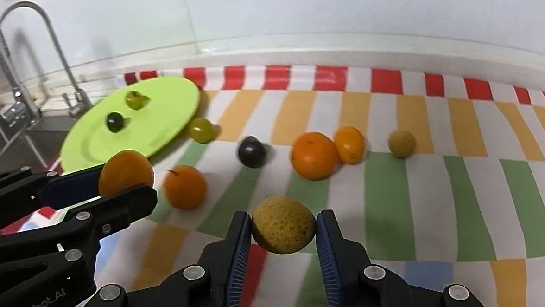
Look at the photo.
With view-space z negative in front of the camera, would the dark fruit at (251, 152) or the speckled yellow fruit at (282, 223) have a z of smaller magnitude? Answer the speckled yellow fruit at (282, 223) or the dark fruit at (251, 152).
the speckled yellow fruit

To touch the green tomato at (200, 129), would the camera have to travel farther than the speckled yellow fruit at (282, 223) is from it?
yes

Would cropping away the right half of this picture keep the part of the striped cloth at (509, 198) in view?
no

